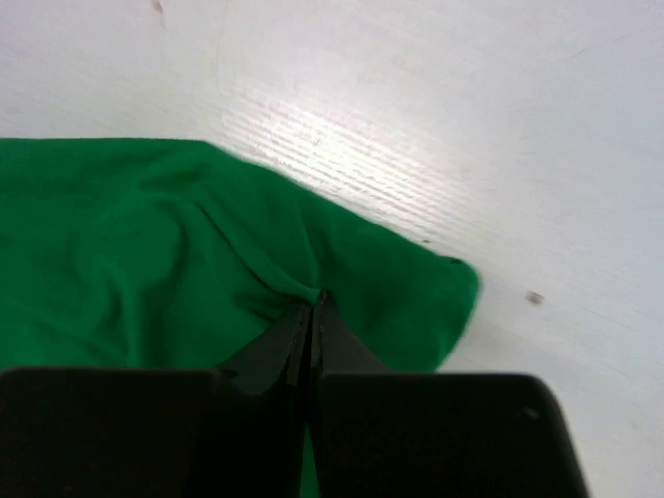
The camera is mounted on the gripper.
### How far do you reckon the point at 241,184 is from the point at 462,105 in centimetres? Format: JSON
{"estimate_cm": 9.9}

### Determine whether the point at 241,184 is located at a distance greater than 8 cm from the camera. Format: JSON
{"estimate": true}

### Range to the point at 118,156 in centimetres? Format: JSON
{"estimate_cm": 16.1}

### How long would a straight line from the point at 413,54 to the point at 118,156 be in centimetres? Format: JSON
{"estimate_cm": 12.8}

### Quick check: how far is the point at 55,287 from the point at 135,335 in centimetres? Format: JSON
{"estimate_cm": 3.9}

